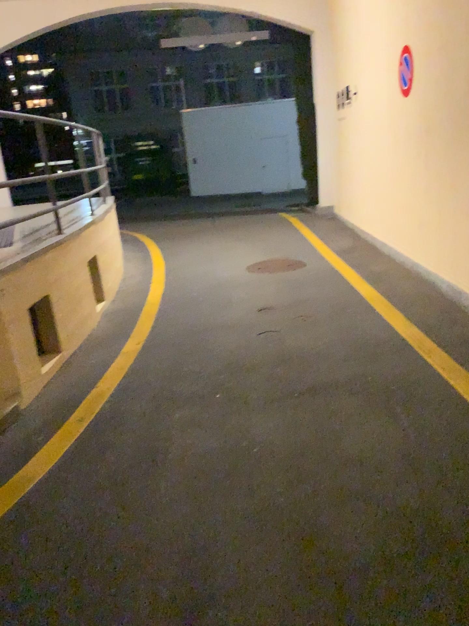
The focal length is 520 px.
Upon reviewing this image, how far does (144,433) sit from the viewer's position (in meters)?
2.87

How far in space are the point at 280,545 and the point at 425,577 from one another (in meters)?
0.51

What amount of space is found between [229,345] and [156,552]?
2149mm

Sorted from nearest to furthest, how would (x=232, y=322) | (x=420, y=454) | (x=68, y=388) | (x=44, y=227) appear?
(x=420, y=454)
(x=68, y=388)
(x=44, y=227)
(x=232, y=322)

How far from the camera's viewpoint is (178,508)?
2221 mm

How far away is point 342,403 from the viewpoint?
9.72 ft

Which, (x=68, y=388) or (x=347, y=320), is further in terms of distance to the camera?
(x=347, y=320)

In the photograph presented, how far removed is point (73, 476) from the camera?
253cm

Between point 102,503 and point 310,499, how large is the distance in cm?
92

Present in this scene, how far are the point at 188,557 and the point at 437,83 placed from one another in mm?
4368

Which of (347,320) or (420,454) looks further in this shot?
(347,320)

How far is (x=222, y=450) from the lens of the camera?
2615mm

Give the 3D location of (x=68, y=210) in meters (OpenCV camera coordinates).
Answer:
(-1.40, -0.81, 4.40)

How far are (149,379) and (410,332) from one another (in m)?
1.97

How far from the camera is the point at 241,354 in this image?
3814mm

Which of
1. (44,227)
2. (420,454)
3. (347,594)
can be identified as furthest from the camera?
(44,227)

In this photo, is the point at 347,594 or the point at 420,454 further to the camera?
the point at 420,454

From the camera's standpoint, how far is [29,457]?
2729mm

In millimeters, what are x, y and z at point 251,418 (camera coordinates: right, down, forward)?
(101, 625, 2896)

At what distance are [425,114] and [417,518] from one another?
4.02 m

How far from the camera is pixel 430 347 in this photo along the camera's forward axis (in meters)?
3.62

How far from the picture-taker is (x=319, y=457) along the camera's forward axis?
246cm

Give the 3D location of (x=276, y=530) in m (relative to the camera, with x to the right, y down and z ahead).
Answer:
(0.17, 0.88, 2.03)
